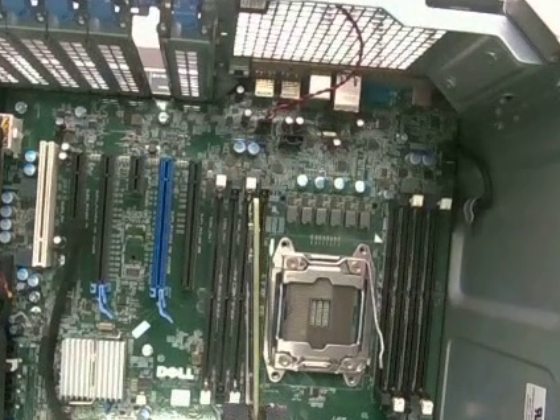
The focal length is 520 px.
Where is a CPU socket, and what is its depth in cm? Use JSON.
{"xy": [318, 303], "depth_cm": 37.2}
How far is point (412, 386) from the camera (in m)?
0.374
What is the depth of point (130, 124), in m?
0.368
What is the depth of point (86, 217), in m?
0.368
